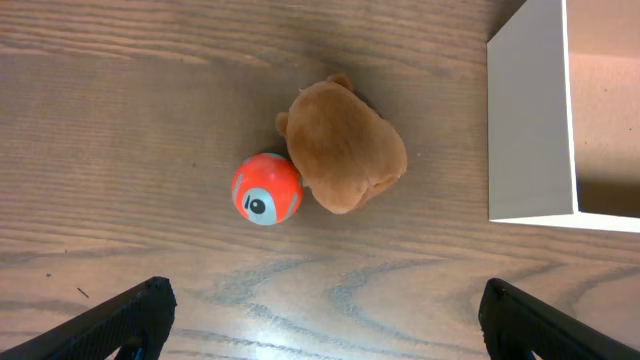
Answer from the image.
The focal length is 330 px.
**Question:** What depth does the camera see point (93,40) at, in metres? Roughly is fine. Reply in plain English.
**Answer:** In camera coordinates, point (93,40) has a depth of 0.32 metres.

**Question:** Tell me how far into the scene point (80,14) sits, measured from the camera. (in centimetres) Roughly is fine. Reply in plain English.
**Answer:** The distance between the lens and point (80,14) is 32 centimetres.

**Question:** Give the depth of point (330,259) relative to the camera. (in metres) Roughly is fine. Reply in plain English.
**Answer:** The estimated depth of point (330,259) from the camera is 0.30 metres.

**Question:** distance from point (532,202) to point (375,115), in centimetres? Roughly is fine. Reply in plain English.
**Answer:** Measured in 3D, the distance from point (532,202) to point (375,115) is 14 centimetres.

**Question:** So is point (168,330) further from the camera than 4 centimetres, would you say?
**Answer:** yes

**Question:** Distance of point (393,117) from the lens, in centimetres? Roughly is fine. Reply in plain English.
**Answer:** In camera coordinates, point (393,117) has a depth of 32 centimetres.

